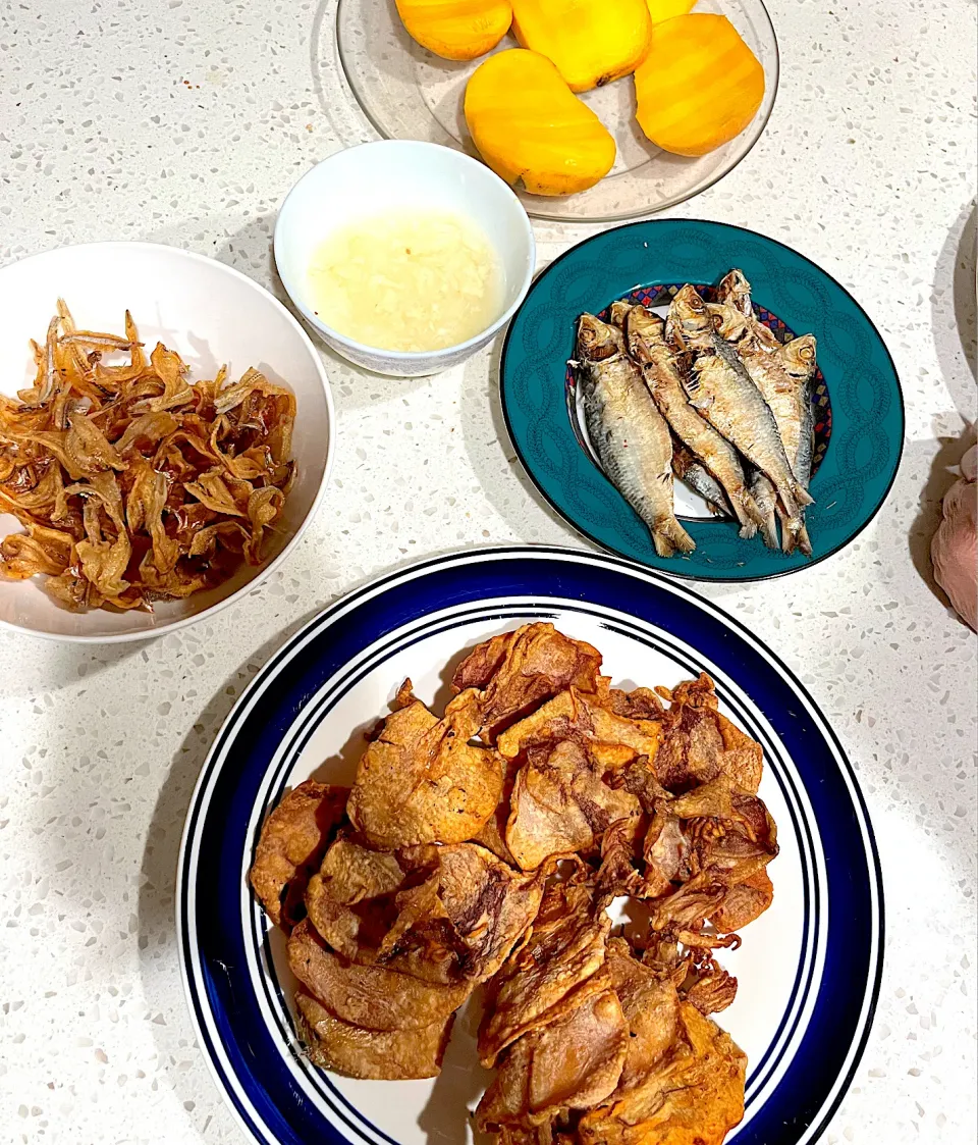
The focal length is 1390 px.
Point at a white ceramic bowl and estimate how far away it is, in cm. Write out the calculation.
Pixel: (400, 190)
Endpoints: (279, 217), (533, 245)
Span in the image = √((533 - 279)² + (245 - 217)²) = 256 px
Actual span ≈ 11.2 cm
Depth = focal length · actual span / span in the image = 1390 · 11.2 / 256 = 60.8 cm
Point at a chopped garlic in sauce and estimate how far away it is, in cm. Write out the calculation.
Pixel: (408, 280)
Endpoints: (309, 280), (501, 280)
Span in the image = 501 - 309 = 192 px
Actual span ≈ 8.4 cm
Depth = focal length · actual span / span in the image = 1390 · 8.4 / 192 = 60.8 cm
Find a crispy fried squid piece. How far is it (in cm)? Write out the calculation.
Pixel: (548, 968)
Endpoints: (484, 1063), (592, 887)
Span in the image = √((592 - 484)² + (1063 - 887)²) = 206 px
Actual span ≈ 7.8 cm
Depth = focal length · actual span / span in the image = 1390 · 7.8 / 206 = 52.6 cm
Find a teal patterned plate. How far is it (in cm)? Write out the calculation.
Pixel: (782, 308)
Endpoints: (511, 332), (900, 449)
Span in the image = √((900 - 511)² + (449 - 332)²) = 406 px
Actual span ≈ 18.2 cm
Depth = focal length · actual span / span in the image = 1390 · 18.2 / 406 = 62.3 cm
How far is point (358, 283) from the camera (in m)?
0.605
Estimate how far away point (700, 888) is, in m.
0.546
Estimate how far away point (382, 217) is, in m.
0.619
